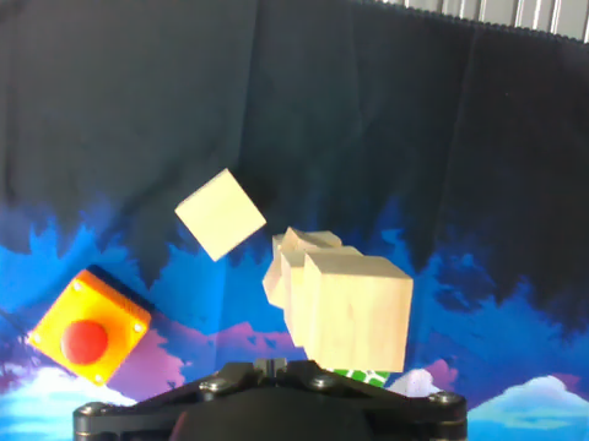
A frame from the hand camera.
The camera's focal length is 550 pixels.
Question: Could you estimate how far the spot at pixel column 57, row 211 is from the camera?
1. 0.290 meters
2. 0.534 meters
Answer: 2

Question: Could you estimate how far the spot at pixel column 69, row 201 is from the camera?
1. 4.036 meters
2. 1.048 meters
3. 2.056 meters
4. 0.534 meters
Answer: 4

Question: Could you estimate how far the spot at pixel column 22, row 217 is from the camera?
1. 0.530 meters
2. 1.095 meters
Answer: 1

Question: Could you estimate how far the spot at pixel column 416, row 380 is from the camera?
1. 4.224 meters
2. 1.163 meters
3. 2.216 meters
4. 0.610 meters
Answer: 4

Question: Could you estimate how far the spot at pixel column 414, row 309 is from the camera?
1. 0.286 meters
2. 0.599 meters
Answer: 2

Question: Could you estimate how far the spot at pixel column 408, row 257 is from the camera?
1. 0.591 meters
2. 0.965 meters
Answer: 1

